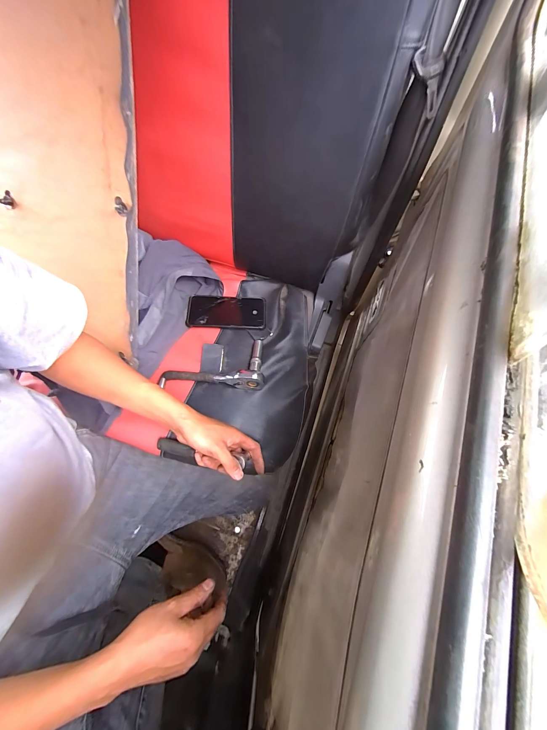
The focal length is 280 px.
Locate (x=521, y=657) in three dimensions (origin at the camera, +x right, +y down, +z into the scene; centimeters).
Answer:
(10.2, 12.0, 11.5)

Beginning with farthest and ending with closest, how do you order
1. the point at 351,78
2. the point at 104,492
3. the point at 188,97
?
the point at 104,492
the point at 188,97
the point at 351,78

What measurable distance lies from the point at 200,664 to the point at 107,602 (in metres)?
0.361

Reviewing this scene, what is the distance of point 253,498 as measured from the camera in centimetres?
60.9

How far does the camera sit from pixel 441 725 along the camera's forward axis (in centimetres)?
10.6

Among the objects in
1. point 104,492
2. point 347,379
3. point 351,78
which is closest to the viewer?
point 351,78

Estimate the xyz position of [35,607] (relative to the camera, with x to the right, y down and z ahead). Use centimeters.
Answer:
(-31.3, 31.9, 36.8)

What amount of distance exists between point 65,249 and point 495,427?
1.915 feet

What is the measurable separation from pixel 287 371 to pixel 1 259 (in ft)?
1.402

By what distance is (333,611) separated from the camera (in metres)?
0.256

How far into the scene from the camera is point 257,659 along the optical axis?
0.515 m

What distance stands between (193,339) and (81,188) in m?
0.289

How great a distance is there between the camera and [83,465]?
0.446 metres

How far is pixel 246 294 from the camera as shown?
616mm

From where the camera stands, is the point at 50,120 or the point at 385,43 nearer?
the point at 385,43

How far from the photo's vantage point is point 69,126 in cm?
37.4

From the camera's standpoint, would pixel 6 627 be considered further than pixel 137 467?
No

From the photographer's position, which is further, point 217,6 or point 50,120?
point 50,120

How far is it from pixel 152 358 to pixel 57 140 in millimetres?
333

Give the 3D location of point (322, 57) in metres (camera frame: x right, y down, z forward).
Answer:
(0.060, -0.380, 0.344)

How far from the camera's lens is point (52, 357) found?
1.075 feet

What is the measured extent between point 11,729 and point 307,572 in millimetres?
328

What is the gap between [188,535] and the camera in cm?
67.6
